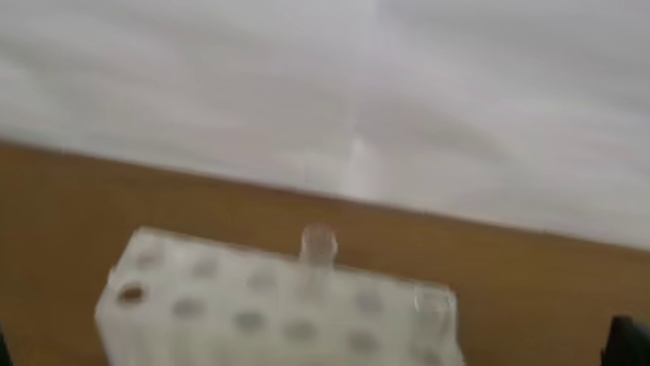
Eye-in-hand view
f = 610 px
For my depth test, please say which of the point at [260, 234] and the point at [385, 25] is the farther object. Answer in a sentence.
Seen from the camera, of the point at [260, 234] and the point at [385, 25] the further one is the point at [260, 234].
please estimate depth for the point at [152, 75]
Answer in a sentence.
From the lens, the point at [152, 75] is about 43.4cm away.
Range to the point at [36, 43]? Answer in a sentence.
The depth at the point at [36, 43] is 42.9cm.
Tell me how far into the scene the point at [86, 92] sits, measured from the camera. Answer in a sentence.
From where the picture was taken, the point at [86, 92] is about 45.5cm away.
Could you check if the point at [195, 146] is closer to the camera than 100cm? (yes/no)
yes
